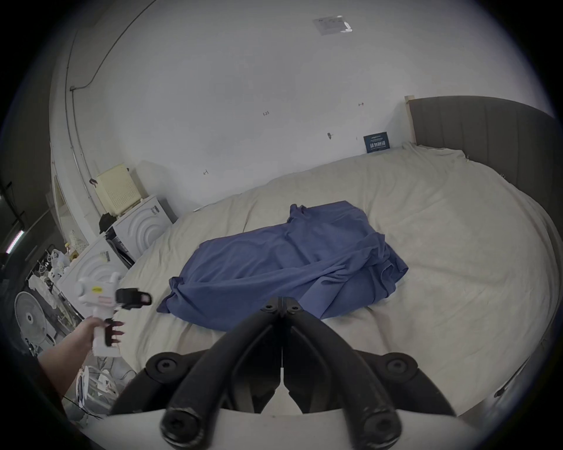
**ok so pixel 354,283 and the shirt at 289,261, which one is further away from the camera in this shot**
the shirt at 289,261

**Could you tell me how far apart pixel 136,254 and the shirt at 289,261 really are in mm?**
1344 millimeters

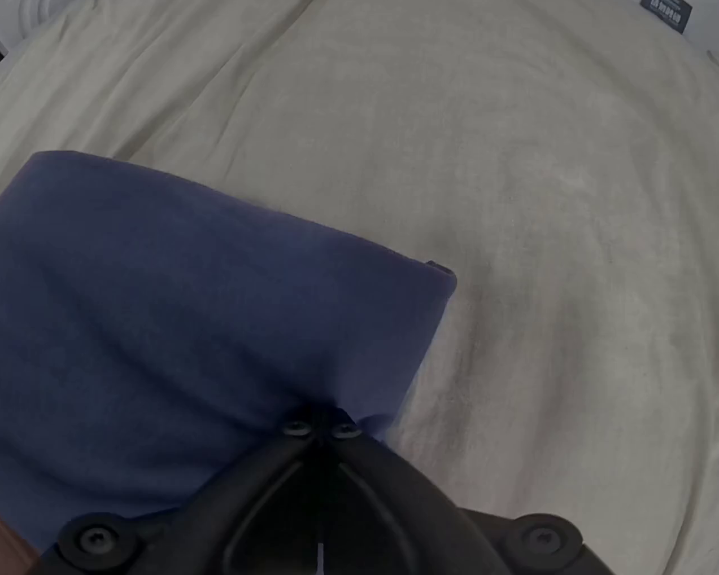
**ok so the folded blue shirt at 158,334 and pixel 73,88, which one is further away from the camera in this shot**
pixel 73,88

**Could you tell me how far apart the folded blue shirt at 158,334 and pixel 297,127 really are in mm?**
125 millimeters

